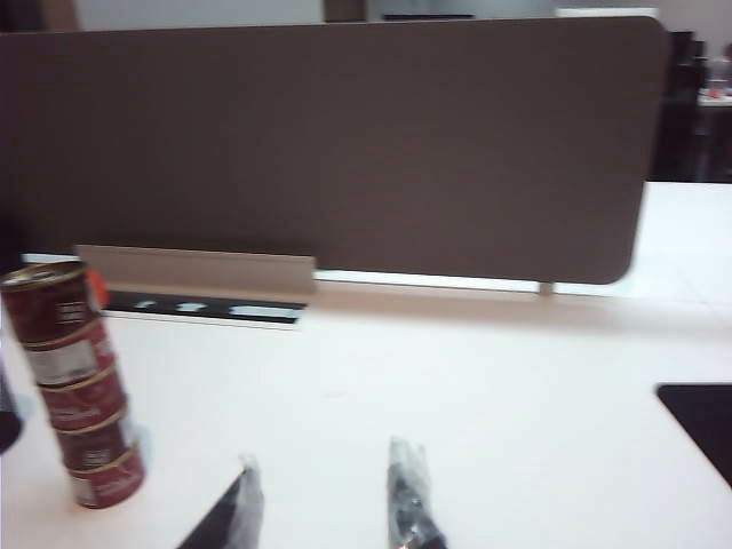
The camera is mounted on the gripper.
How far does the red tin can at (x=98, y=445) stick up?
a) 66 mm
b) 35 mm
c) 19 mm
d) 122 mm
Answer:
a
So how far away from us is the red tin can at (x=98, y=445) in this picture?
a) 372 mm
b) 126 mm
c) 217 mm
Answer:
a
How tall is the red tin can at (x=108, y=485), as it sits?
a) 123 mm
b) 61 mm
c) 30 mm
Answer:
c
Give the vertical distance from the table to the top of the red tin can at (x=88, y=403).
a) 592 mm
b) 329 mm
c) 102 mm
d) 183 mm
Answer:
c
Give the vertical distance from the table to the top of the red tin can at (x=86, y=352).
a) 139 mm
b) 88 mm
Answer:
a
